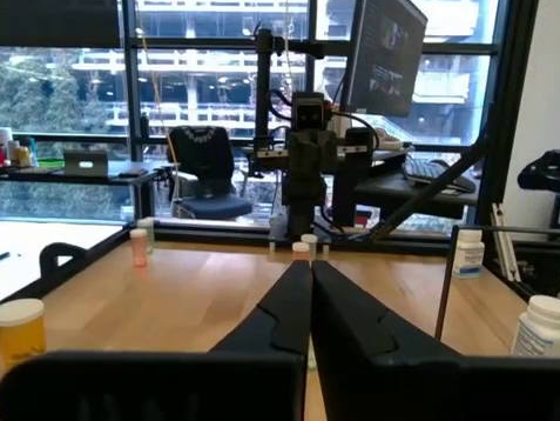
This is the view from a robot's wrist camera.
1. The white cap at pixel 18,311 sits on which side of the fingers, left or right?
Left.
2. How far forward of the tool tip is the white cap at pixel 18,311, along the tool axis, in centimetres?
About 22.6 centimetres.
